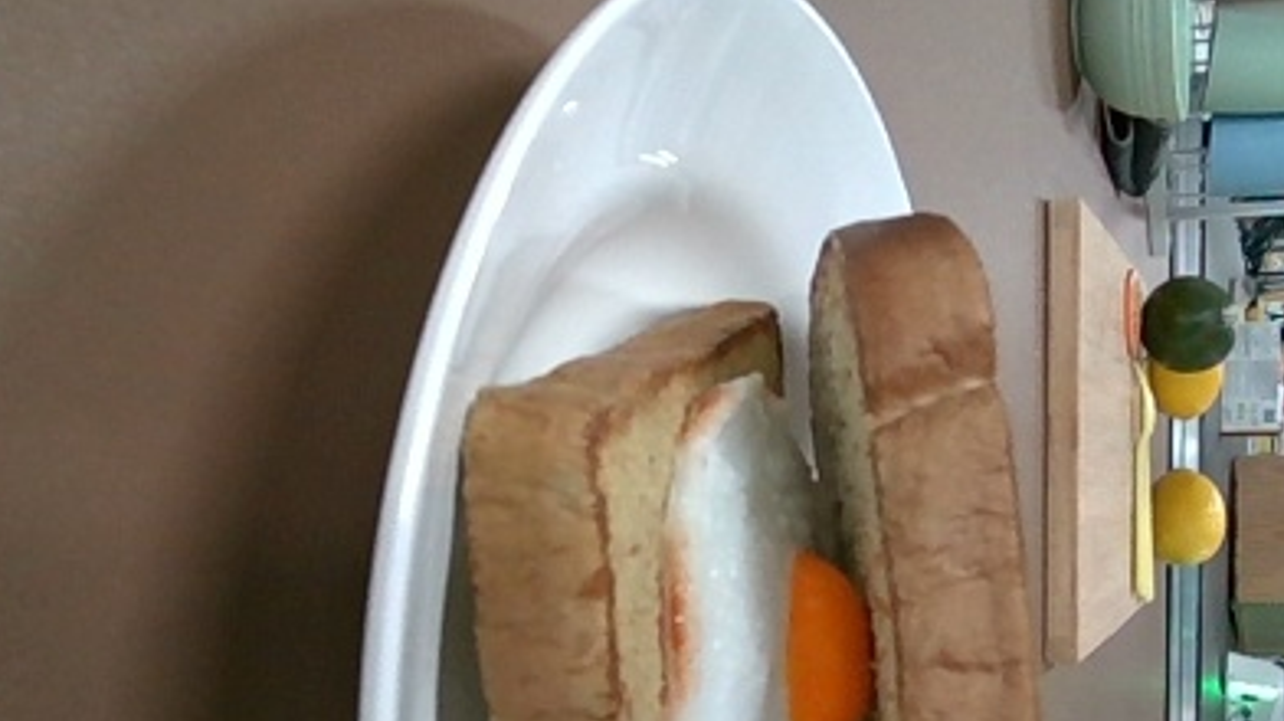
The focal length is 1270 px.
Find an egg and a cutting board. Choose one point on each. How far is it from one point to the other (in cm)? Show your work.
Egg: at (761, 617), depth ≈ 19.3 cm
Cutting board: at (1089, 375), depth ≈ 67.8 cm
Gap across the image ≈ 23.0 cm
Depth gap = 67.8 - 19.3 = 48.5 cm
Straight-line distance = sqrt(gap across the image^2 + depth gap^2) = sqrt(23.0^2 + 48.5^2) = 53.7 cm
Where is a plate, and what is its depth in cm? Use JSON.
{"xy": [676, 168], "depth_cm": 21.4}
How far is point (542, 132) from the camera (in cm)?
14.6
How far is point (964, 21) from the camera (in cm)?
48.7
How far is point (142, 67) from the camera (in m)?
0.136
